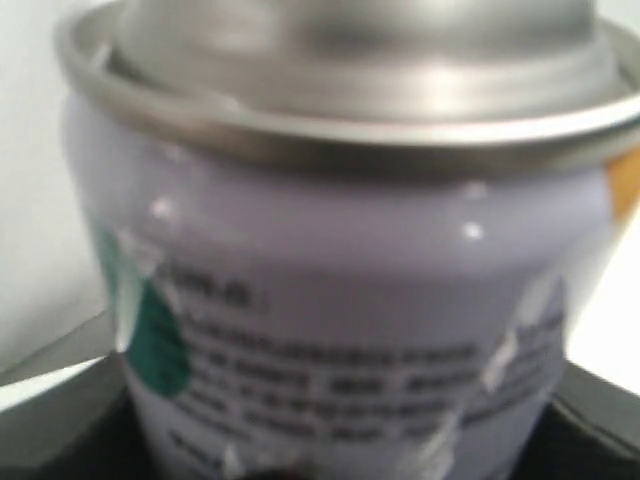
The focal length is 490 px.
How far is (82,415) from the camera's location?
0.07 meters
